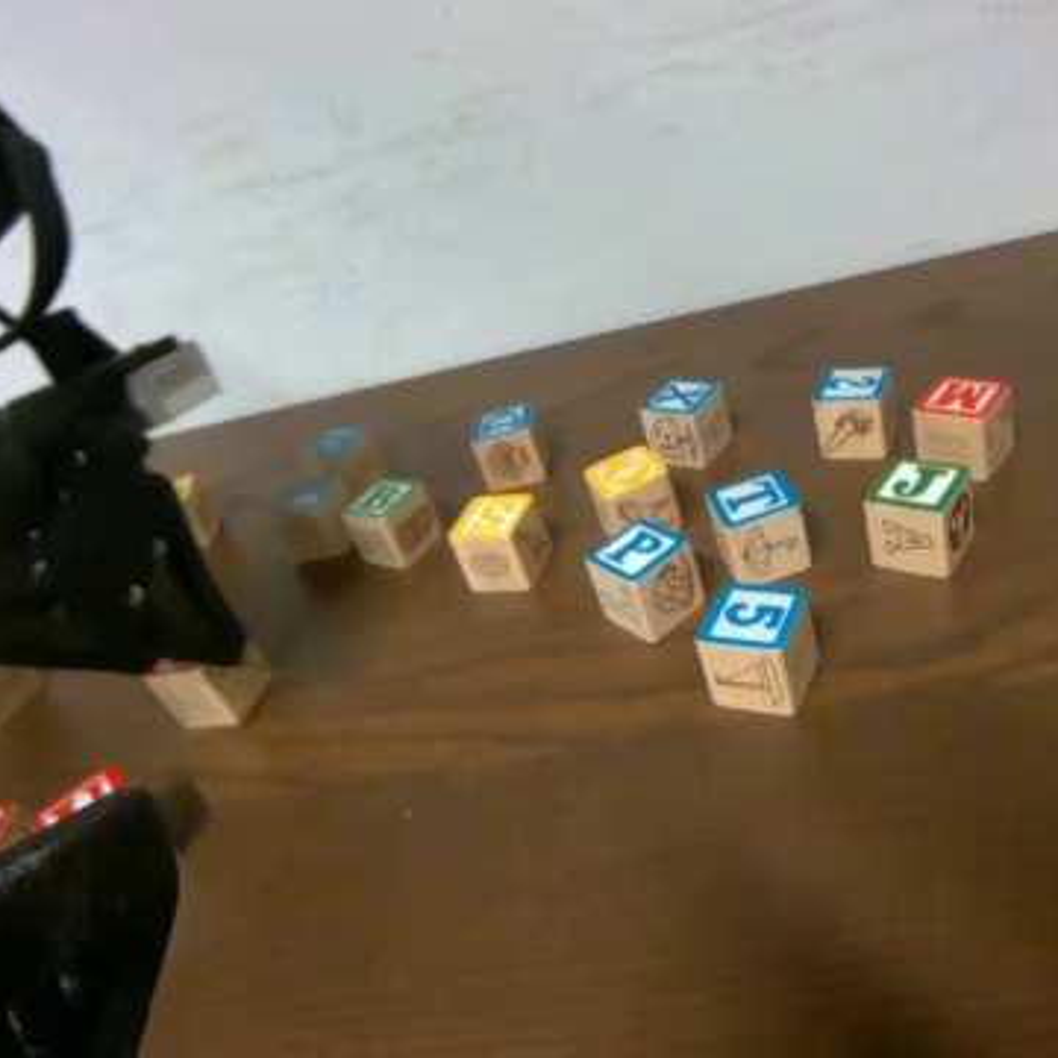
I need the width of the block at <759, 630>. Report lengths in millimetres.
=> around 39 mm
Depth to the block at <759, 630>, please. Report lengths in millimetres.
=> around 303 mm
